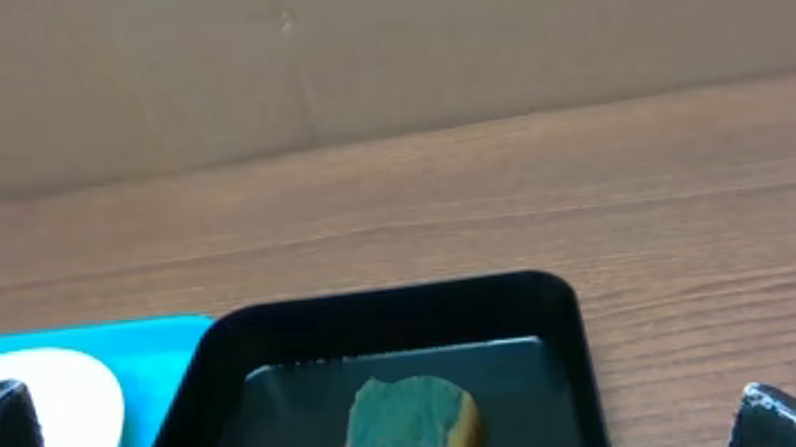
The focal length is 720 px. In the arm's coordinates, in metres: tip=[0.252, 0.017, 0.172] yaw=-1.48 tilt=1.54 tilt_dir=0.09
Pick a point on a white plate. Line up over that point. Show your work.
White plate: at (72, 385)
Spot straight below the gripper: below the image
Error right in the image ~ -0.206 m
Error up in the image ~ 0.221 m
Image right, in the arm's axes = (cos(yaw), sin(yaw)) = (cos(-1.48), sin(-1.48)) = (0.091, -0.996)
Image up, in the arm's axes = (-sin(yaw), cos(yaw)) = (0.996, 0.091)
Move = error right * image right + error up * image up = -0.206 * (0.091, -0.996) + 0.221 * (0.996, 0.091) = (0.201, 0.225) m
Target = tip + move = (0.252, 0.017) + (0.201, 0.225) = (0.453, 0.242) m
Distance to move = sqrt(0.201**2 + 0.225**2) = 0.302 m
Lined up to begin with (within 0.02 m)? 0.302 >= 0.02, so no
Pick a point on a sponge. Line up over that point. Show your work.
Sponge: at (414, 419)
Spot straight below the gripper: below the image
Error right in the image ~ -0.020 m
Error up in the image ~ 0.150 m
Image right, in the arm's axes = (cos(yaw), sin(yaw)) = (cos(-1.48), sin(-1.48)) = (0.091, -0.996)
Image up, in the arm's axes = (-sin(yaw), cos(yaw)) = (0.996, 0.091)
Move = error right * image right + error up * image up = -0.020 * (0.091, -0.996) + 0.150 * (0.996, 0.091) = (0.148, 0.034) m
Target = tip + move = (0.252, 0.017) + (0.148, 0.034) = (0.400, 0.051) m
Distance to move = sqrt(0.148**2 + 0.034**2) = 0.152 m
Lined up to begin with (within 0.02 m)? 0.152 >= 0.02, so no
